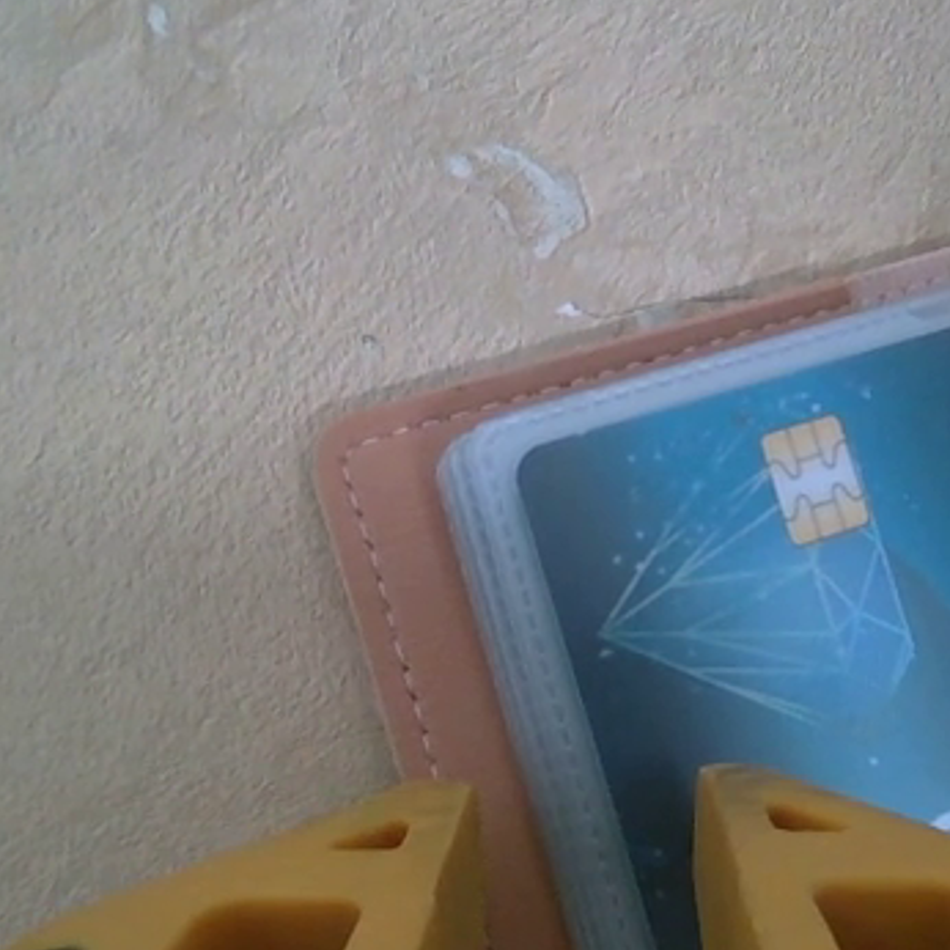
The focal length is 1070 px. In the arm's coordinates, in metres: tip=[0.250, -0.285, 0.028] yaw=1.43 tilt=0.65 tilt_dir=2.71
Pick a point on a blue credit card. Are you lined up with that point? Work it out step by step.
Blue credit card: at (822, 572)
Going straight down, the gripper lands at: (576, 814)
Error right in the picture ~ 0.023 m
Error up in the picture ~ 0.021 m
Picture right, in the arm's axes = (cos(yaw), sin(yaw)) = (cos(1.43), sin(1.43)) = (0.140, 0.990)
Picture up, in the arm's axes = (-sin(yaw), cos(yaw)) = (-0.990, 0.140)
Move = error right * picture right + error up * picture up = 0.023 * (0.140, 0.990) + 0.021 * (-0.990, 0.140) = (-0.018, 0.026) m
New position = tip + move = (0.250, -0.285) + (-0.018, 0.026) = (0.232, -0.259) m
Length of the move = sqrt((-0.018)**2 + 0.026**2) = 0.032 m
Lined up (within 0.02 m)? 0.032 >= 0.02, so no
